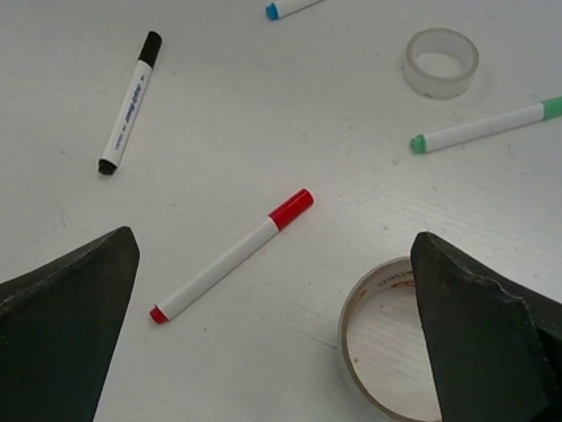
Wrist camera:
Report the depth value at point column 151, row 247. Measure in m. 0.338 m
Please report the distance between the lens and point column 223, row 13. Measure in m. 0.414 m
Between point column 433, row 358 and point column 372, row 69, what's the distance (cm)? 28.7 cm
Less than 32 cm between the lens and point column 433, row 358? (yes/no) yes
